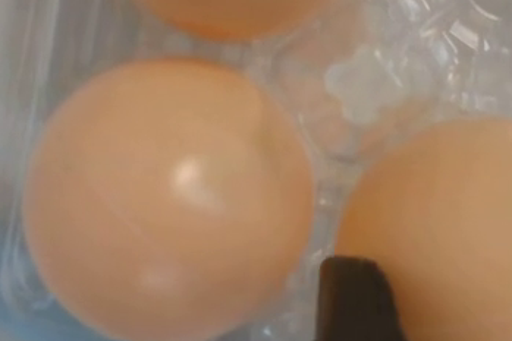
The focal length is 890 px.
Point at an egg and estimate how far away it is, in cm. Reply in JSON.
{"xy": [169, 190], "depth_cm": 12.6}
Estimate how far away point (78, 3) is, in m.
0.185
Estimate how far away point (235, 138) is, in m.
0.131
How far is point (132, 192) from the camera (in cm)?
12.6
